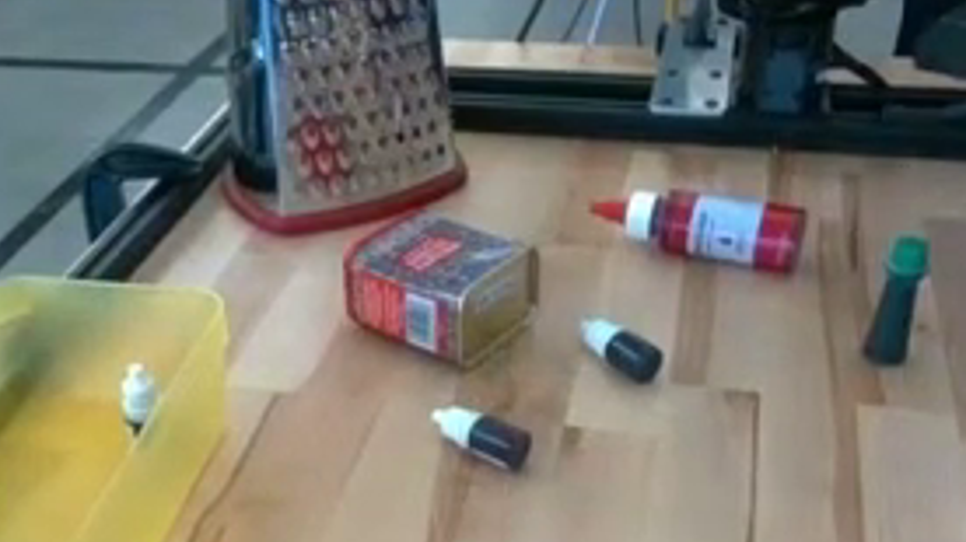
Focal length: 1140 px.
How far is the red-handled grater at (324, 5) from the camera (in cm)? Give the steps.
Actual size ≈ 10.3 cm
Endpoints: (233, 9), (432, 2)
Apparent size = √((432 - 233)² + (9 - 2)²) = 199 px
Distance from the camera = focal length · actual size / apparent size = 1140 · 10.3 / 199 = 59.0 cm
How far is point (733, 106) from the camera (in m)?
0.630
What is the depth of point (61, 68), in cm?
258.1
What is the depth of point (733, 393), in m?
0.464
